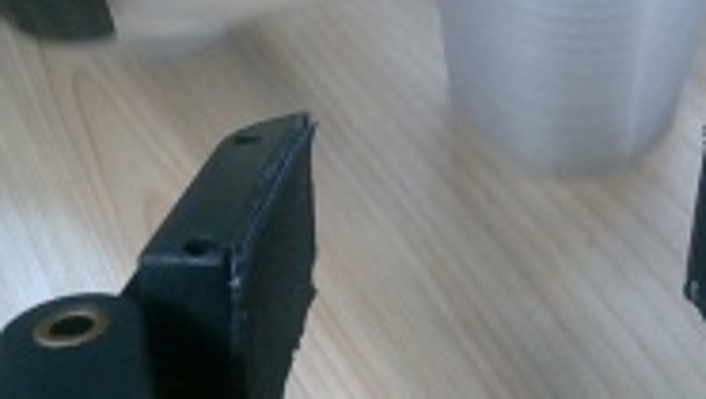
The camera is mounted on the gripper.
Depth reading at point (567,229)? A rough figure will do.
231 mm
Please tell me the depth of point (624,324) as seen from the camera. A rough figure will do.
216 mm
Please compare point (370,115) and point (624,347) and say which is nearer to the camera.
point (624,347)
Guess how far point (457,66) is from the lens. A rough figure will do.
229 mm
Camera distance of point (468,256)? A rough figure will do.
232 mm
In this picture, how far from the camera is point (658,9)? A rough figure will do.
173 mm
